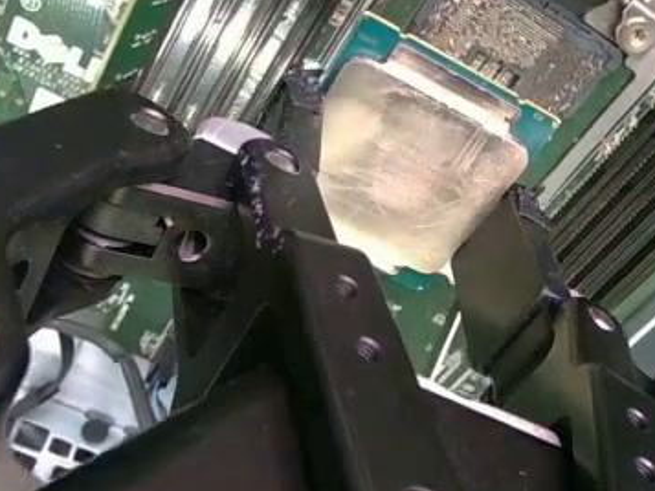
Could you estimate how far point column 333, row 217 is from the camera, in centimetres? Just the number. 15.3
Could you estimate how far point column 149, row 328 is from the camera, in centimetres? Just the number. 25.0
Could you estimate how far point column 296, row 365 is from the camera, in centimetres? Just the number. 7.8
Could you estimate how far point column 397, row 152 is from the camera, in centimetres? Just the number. 14.3
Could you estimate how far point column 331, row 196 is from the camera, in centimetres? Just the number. 15.0
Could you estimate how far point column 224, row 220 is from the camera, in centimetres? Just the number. 10.8
